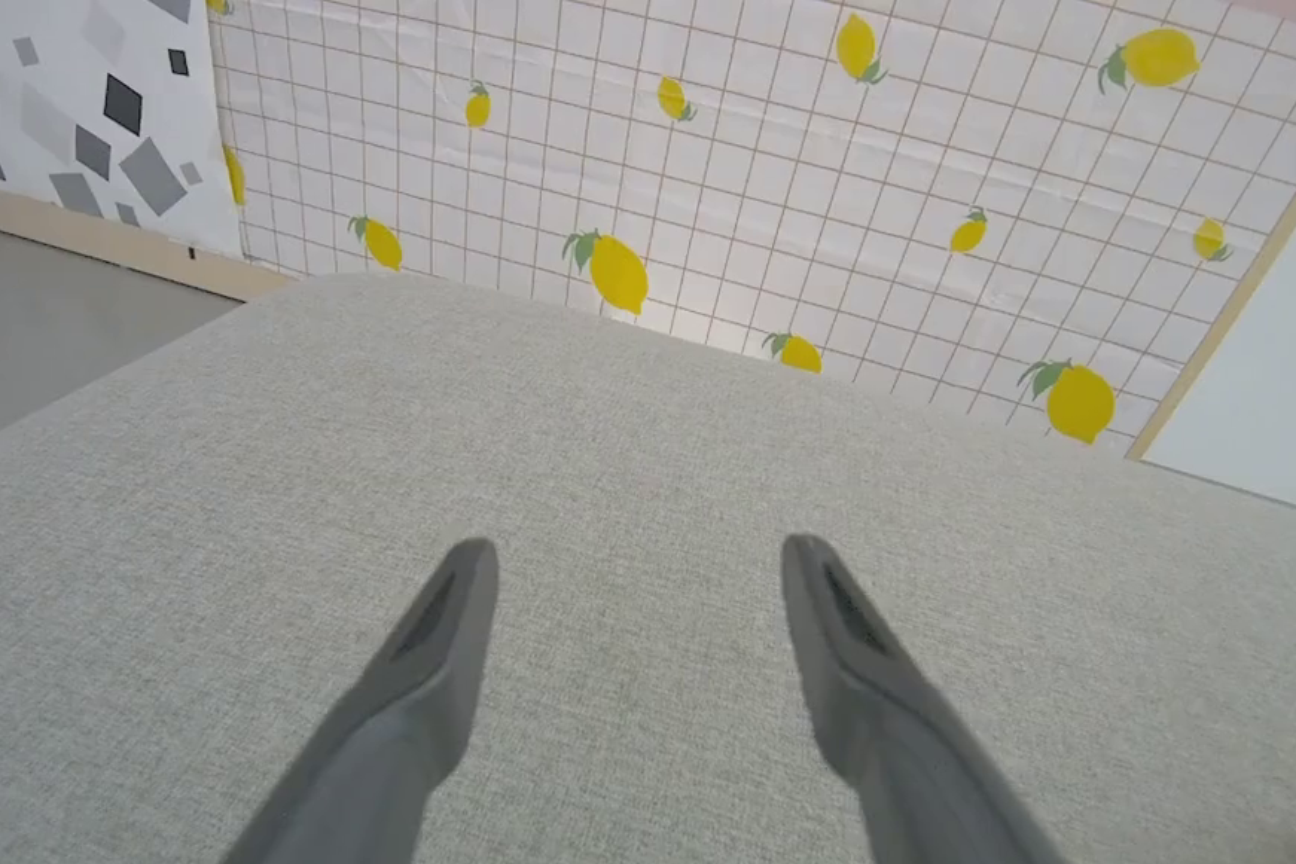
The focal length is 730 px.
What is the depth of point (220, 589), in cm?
22.9
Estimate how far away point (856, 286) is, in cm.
87.8
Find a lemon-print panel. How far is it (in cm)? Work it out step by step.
Location: (703, 180)
Endpoints: (241, 222), (1278, 222)
Size in the image = 1278 - 241 = 1037 px
Real size ~ 128.8 cm
Distance = focal length * real size / size in the image = 730 * 128.8 / 1037 = 90.7 cm
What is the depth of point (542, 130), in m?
0.875
